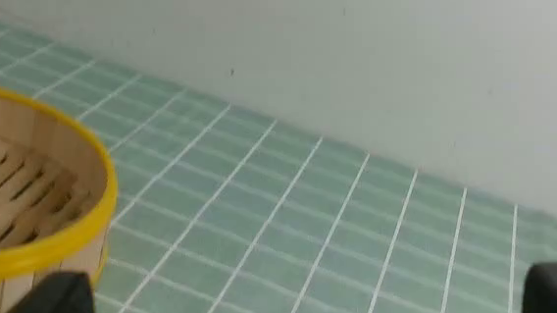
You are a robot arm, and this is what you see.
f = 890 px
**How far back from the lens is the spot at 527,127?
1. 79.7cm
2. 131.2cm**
1

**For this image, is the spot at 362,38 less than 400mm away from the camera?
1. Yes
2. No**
2

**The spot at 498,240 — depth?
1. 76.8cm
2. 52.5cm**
1

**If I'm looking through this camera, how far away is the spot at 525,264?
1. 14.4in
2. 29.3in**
2

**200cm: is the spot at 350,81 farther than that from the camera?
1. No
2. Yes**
1

